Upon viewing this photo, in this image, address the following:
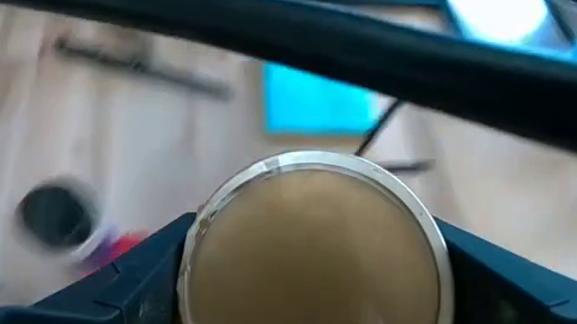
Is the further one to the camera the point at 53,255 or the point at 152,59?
the point at 152,59

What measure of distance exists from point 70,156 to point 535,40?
2.053ft

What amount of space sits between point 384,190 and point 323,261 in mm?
20

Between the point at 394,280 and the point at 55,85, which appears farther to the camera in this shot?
the point at 55,85

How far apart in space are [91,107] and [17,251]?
0.161 meters

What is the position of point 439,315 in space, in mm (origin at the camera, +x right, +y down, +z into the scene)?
(31, 31, 80)

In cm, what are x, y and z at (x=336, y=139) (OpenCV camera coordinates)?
(5.4, -2.6, 44.3)

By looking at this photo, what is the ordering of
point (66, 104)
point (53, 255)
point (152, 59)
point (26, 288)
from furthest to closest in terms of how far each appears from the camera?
point (152, 59) > point (66, 104) > point (26, 288) > point (53, 255)

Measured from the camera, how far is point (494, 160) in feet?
1.556

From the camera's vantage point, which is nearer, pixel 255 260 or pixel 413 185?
pixel 255 260

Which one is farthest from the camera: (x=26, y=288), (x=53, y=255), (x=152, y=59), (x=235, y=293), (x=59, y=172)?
(x=152, y=59)

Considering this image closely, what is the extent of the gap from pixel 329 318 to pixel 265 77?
39.6cm

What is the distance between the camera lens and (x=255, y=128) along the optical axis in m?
0.430

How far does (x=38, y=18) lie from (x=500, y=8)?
25.09 inches

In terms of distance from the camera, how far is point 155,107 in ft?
1.373

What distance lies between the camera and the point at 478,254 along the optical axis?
7.9 centimetres

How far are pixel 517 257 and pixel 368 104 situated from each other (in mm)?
385

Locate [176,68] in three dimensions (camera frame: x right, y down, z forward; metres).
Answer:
(-0.131, -0.109, 0.447)

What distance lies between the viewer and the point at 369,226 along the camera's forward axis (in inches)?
3.28

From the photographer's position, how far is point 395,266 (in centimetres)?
8.1

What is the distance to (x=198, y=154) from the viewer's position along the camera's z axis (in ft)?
1.318

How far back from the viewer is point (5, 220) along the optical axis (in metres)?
0.334

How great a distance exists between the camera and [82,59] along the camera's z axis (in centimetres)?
43.1
